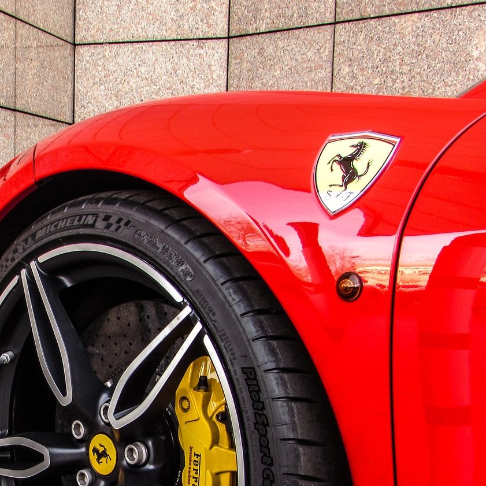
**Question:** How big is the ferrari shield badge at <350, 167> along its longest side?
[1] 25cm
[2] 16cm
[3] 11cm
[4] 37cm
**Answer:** [3] 11cm

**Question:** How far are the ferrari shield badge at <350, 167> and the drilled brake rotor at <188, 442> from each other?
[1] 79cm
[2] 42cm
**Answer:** [2] 42cm

